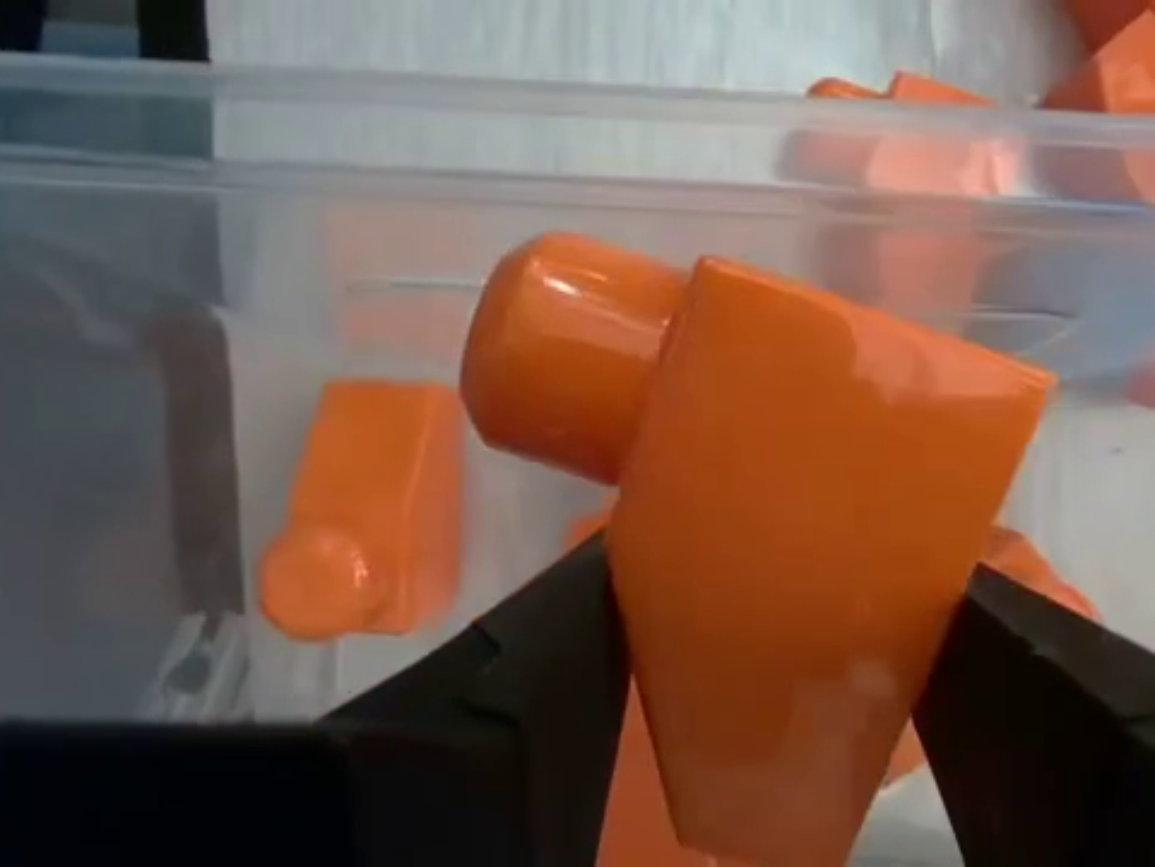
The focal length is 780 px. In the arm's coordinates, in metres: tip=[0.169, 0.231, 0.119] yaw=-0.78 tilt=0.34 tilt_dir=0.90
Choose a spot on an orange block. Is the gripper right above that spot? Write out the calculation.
Orange block: pixel (807, 506)
Where the gripper would land: (771, 560)
Gap right in the image ≈ 0.002 m
Gap up in the image ≈ 0.011 m
Image right, in the arm's axes = (cos(yaw), sin(yaw)) = (cos(-0.78), sin(-0.78)) = (0.711, -0.703)
Image up, in the arm's axes = (-sin(yaw), cos(yaw)) = (0.703, 0.711)
Move = gap right * image right + gap up * image up = 0.002 * (0.711, -0.703) + 0.011 * (0.703, 0.711) = (0.009, 0.006) m
New position = tip + move = (0.169, 0.231) + (0.009, 0.006) = (0.178, 0.237) m
Length of the move = sqrt(0.009^2 + 0.006^2) = 0.011 m
Lined up (within 0.02 m)? 0.011 < 0.02, so yes
